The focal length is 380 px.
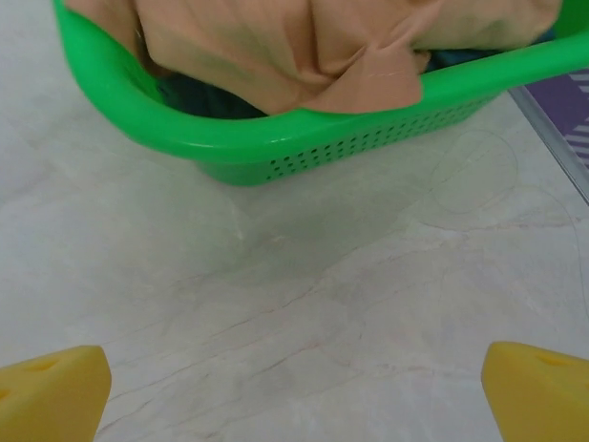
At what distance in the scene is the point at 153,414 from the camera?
0.576 feet

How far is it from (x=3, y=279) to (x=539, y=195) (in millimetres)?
319

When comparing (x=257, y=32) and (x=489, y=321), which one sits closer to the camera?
(x=257, y=32)

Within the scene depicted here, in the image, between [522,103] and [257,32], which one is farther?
[522,103]

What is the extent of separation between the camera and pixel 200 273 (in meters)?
0.204

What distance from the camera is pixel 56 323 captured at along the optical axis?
18.8 centimetres

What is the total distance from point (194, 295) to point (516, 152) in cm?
22.7

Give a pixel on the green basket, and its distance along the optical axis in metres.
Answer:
(275, 136), 0.128 metres

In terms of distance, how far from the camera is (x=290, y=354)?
0.627 ft

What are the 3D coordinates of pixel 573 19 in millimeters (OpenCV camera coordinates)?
(141, -102, 191)

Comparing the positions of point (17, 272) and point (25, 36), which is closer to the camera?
point (17, 272)

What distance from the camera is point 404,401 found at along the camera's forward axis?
187 mm

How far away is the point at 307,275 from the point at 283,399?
6.4 centimetres

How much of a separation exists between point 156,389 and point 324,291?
97 mm

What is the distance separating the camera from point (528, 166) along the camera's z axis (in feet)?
0.818

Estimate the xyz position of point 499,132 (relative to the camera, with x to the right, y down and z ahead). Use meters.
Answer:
(0.141, -0.061, 0.259)

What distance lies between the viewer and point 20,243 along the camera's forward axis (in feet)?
0.663

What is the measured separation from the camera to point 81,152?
0.744 feet
